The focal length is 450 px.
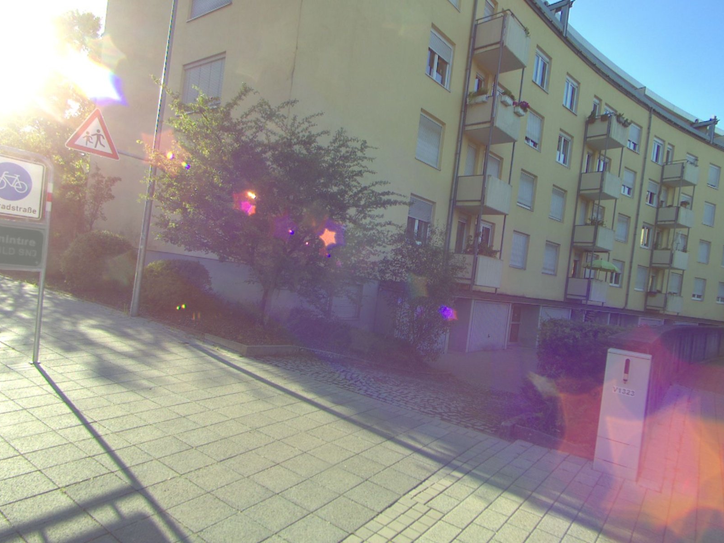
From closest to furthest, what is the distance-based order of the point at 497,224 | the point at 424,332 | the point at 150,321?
1. the point at 150,321
2. the point at 424,332
3. the point at 497,224

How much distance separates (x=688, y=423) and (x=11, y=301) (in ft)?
37.9

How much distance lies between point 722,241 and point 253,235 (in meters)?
40.0

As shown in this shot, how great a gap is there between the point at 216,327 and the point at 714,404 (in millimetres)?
8220

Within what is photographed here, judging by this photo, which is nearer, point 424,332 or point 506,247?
point 424,332

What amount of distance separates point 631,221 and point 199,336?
29.0m

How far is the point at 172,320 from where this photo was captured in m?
8.37

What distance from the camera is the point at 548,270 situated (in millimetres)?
23250

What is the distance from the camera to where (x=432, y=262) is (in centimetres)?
1141

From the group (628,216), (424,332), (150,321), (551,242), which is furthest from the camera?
(628,216)

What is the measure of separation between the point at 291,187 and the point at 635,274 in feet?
94.2

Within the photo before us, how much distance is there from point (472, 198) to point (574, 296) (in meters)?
11.2

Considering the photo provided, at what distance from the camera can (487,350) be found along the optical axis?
18192mm

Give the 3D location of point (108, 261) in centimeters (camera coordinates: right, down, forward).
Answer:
(-596, -23, 1060)

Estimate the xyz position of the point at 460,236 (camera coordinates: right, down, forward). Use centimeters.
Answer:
(473, -157, 2129)

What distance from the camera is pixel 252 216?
713 cm

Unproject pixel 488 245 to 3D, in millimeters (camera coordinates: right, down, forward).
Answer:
(5534, -1089, 19468)

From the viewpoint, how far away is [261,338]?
7747 millimetres

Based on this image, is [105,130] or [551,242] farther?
[551,242]

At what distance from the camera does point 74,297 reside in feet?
33.5

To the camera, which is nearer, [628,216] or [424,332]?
[424,332]

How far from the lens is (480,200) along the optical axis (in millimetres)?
16080

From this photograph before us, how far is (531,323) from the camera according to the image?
21445mm
